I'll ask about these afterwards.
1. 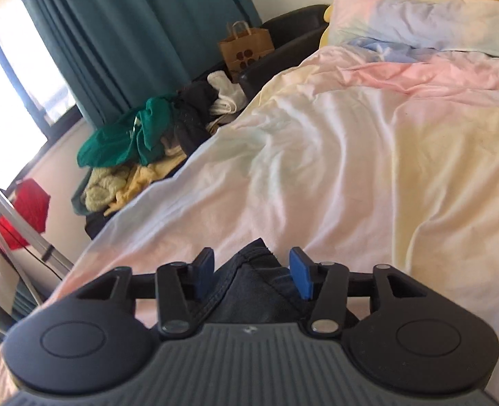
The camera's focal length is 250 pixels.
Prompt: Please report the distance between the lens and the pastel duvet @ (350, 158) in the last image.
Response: That's 0.28 metres.

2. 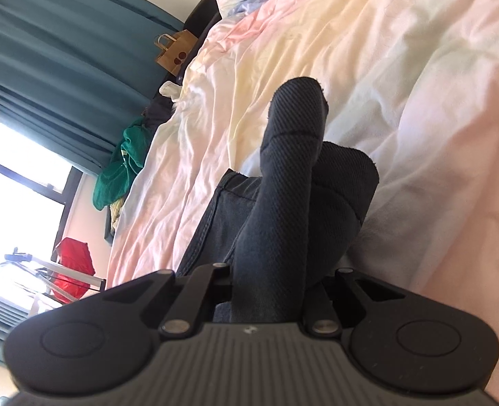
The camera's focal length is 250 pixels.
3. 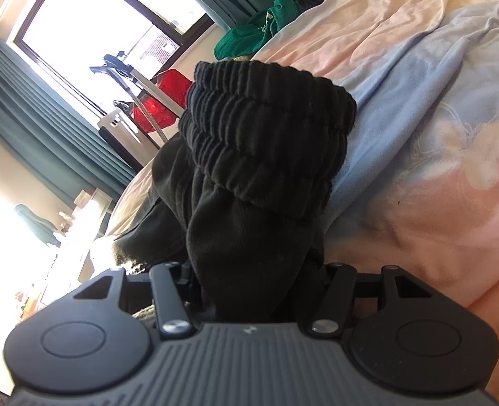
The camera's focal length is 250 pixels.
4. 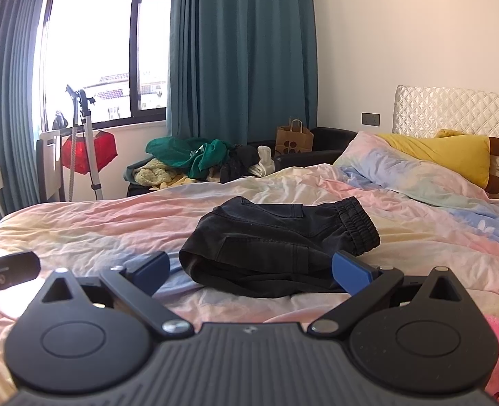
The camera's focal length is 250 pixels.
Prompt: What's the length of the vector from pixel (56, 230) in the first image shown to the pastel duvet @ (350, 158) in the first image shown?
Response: About 1.68 metres, straight-line.

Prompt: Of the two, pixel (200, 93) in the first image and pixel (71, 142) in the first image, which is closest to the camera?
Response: That would be pixel (200, 93) in the first image.

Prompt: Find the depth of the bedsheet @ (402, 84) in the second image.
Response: Depth: 0.16 metres.

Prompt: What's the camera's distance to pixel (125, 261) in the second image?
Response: 0.52 metres.

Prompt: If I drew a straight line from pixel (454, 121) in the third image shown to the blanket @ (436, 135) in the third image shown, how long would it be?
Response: About 0.02 metres.

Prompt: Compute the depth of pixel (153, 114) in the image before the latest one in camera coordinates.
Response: Close to 1.23 metres.

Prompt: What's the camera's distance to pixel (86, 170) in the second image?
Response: I'd say 1.38 metres.

